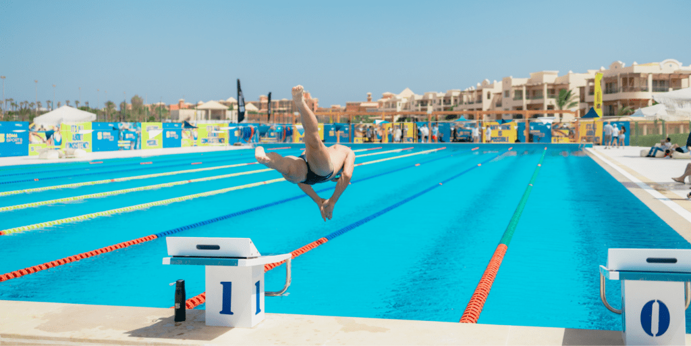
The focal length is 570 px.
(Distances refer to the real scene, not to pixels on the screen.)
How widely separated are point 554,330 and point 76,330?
8.56 feet

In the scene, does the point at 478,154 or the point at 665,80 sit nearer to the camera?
the point at 478,154

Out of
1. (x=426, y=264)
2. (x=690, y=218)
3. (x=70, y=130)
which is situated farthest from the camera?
(x=70, y=130)

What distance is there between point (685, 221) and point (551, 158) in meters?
13.9

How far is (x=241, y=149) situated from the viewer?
1154 inches

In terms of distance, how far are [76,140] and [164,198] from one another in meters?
14.9

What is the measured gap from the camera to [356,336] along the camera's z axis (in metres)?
3.06

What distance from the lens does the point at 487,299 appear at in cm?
439

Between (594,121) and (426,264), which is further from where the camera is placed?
(594,121)

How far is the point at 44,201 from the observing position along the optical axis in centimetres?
928

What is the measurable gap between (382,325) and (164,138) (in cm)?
2647

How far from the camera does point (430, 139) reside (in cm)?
3559

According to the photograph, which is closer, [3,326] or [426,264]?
[3,326]

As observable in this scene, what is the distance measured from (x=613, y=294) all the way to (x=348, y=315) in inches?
84.6

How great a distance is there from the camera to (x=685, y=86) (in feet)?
182

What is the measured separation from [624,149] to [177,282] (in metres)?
25.7

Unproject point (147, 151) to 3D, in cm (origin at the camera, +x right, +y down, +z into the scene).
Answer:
(-860, -95, 2478)

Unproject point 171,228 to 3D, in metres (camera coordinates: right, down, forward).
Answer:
(-2.19, 0.70, 7.15)

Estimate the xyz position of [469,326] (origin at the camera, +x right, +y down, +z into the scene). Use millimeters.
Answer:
(694, 860, 3197)

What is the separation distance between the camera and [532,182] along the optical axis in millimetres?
12273

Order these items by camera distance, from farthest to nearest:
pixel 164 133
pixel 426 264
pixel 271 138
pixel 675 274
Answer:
pixel 271 138 > pixel 164 133 > pixel 426 264 > pixel 675 274

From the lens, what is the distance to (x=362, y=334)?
10.2 feet

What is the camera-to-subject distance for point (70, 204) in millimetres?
9039
